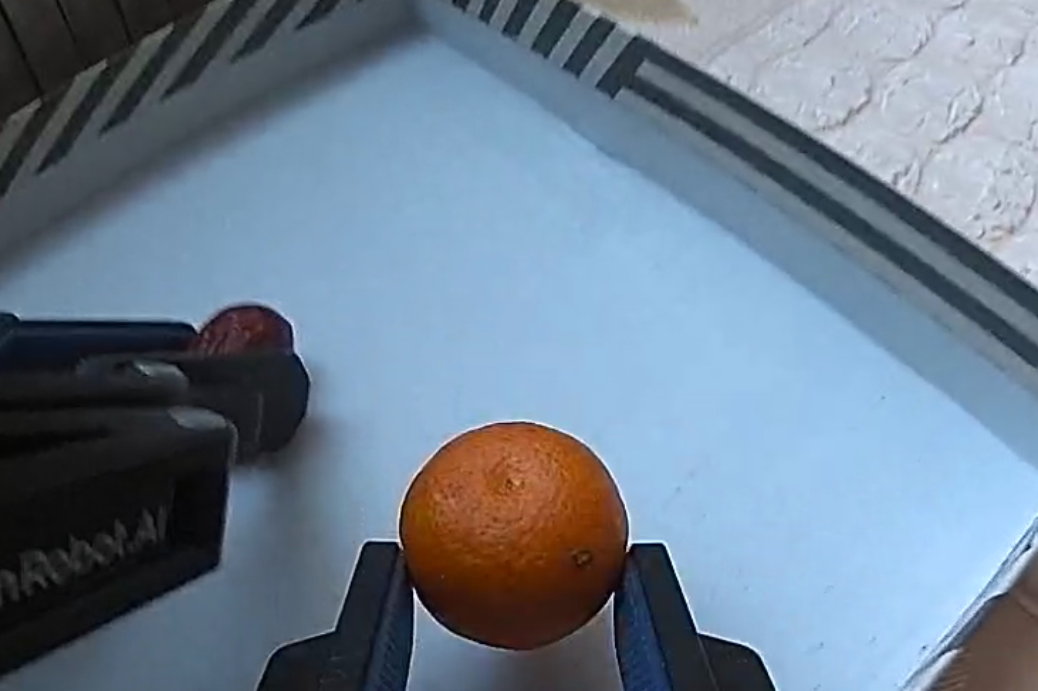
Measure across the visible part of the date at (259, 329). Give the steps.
Actual size ≈ 1.9 cm
Edge pixels: (200, 329), (293, 329)
Size in pixels = 293 - 200 = 93 px
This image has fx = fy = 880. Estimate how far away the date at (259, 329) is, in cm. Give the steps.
Depth = focal length · actual size / size in pixels = 880 · 1.9 / 93 = 18.0 cm
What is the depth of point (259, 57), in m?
0.23
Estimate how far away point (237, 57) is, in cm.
22.9
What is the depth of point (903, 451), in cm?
15.2
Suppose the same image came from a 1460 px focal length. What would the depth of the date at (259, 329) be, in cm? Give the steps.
Depth = focal length · actual size / size in pixels = 1460 · 1.9 / 93 = 29.8 cm
